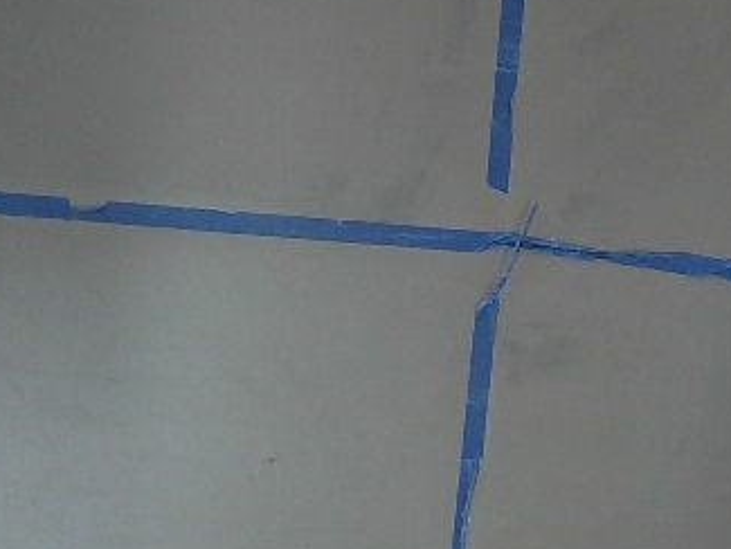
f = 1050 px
If you stretched a string from the point at (x=232, y=273) straight to the point at (x=520, y=50), how long would it be? 16.2 cm
Work out how far the point at (x=232, y=273) is from the camera's viewpoint. 47.6 cm
Based on this photo, what's the distance between the point at (x=77, y=37) and the point at (x=570, y=268)? 24.0 cm
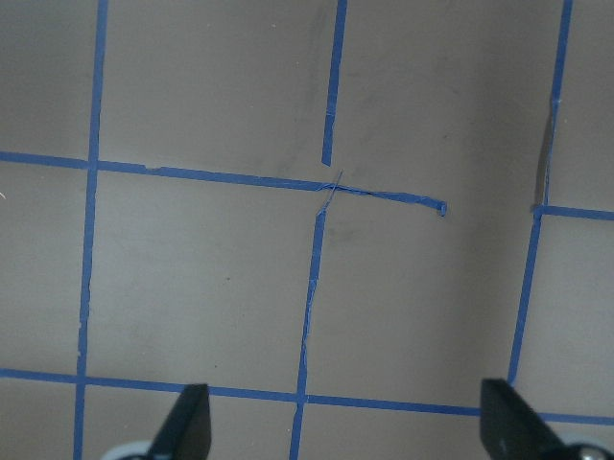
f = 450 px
If you stretched a string from the point at (x=378, y=222) straight to the point at (x=90, y=375), how long would it be? 35.9 cm
Work out how far the point at (x=378, y=222) is from the camera's viewpoint. 48.3 cm
Based on this photo, what's the distance between the point at (x=408, y=216) and the point at (x=112, y=105)? 33.2 cm
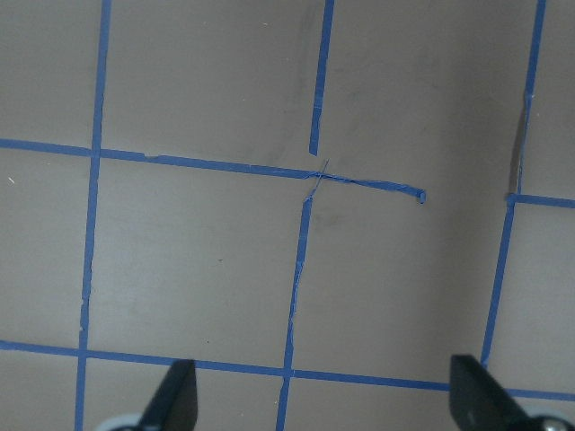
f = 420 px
If you stretched a string from the point at (x=278, y=163) straight to the point at (x=357, y=368), how long would it be? 26.3 cm
Work out how far the point at (x=290, y=261) is from the camera's viewpoint. 48.8 cm
Based on this photo, what's the distance between the point at (x=290, y=261) and the point at (x=127, y=124)? 24.2 cm
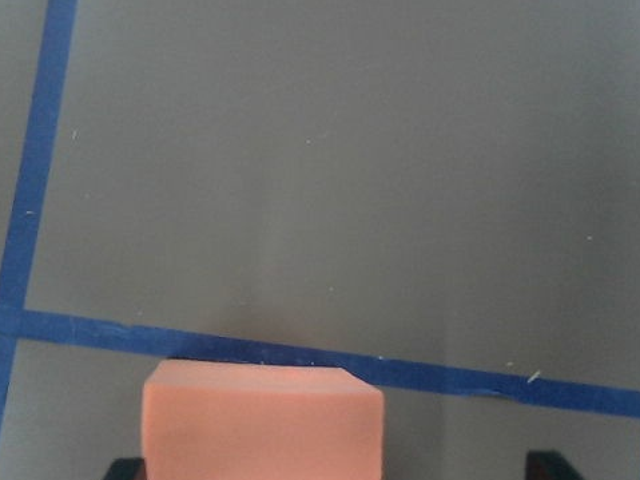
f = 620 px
If you stretched a string from the point at (x=257, y=408) straight to the point at (x=66, y=163), how long would it be? 11.5 cm
Work out how far the point at (x=560, y=102) is from the camera's viewpoint. 24.3 cm
Based on this photo, what's the distance between the point at (x=84, y=435) and the point at (x=298, y=131)? 12.8 cm
